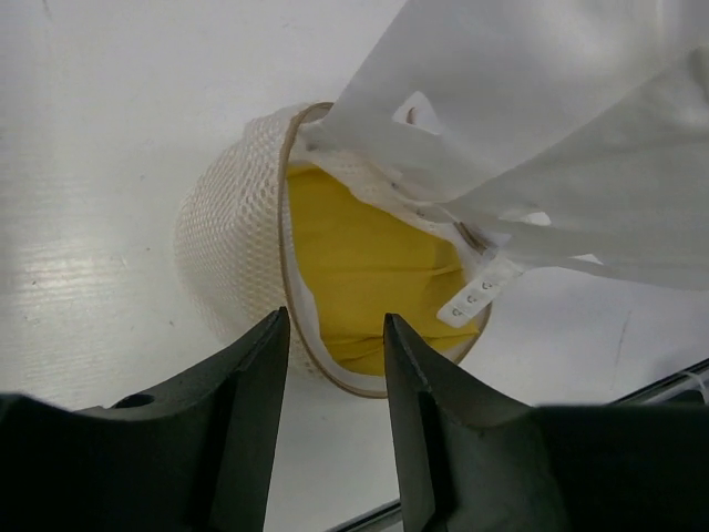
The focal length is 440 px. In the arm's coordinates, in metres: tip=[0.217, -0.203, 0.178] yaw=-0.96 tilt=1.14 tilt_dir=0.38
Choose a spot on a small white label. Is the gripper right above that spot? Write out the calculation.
Small white label: pixel (471, 307)
Going straight down, the gripper lands at: (232, 336)
Offset right in the image ~ 0.104 m
Offset up in the image ~ 0.016 m
Image right, in the arm's axes = (cos(yaw), sin(yaw)) = (cos(-0.96), sin(-0.96)) = (0.574, -0.819)
Image up, in the arm's axes = (-sin(yaw), cos(yaw)) = (0.819, 0.574)
Move = offset right * image right + offset up * image up = 0.104 * (0.574, -0.819) + 0.016 * (0.819, 0.574) = (0.073, -0.076) m
New position = tip + move = (0.217, -0.203) + (0.073, -0.076) = (0.290, -0.279) m
Length of the move = sqrt(0.073**2 + (-0.076)**2) = 0.105 m
Lined up (within 0.02 m)? 0.105 >= 0.02, so no
